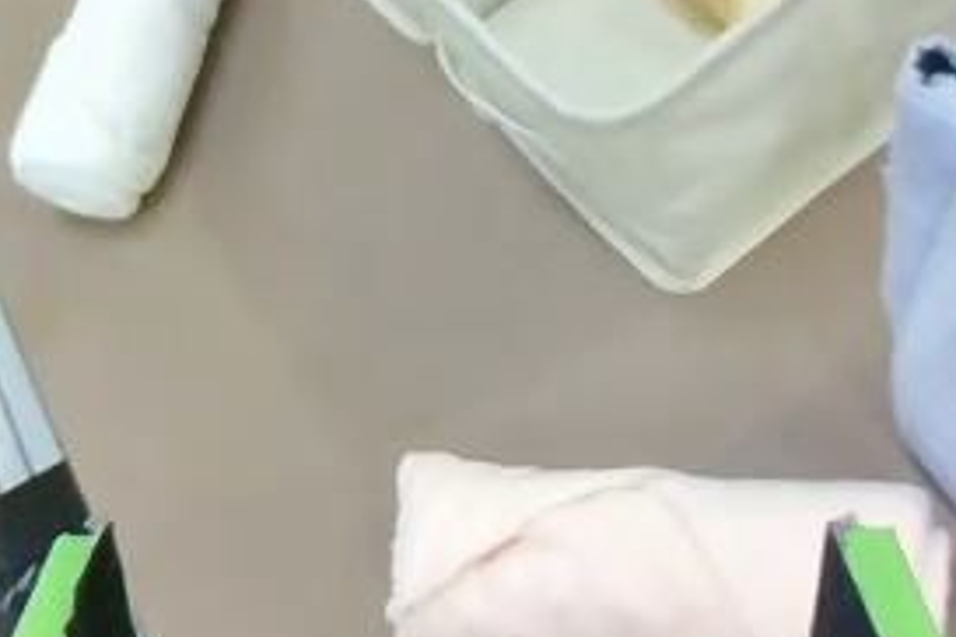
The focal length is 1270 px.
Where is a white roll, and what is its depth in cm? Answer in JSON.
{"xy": [89, 148], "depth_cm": 67.3}
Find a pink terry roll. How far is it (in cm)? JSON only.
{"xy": [667, 586], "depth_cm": 44.1}
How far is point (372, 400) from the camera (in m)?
0.613
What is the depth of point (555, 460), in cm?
56.3
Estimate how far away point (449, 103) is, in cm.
68.4
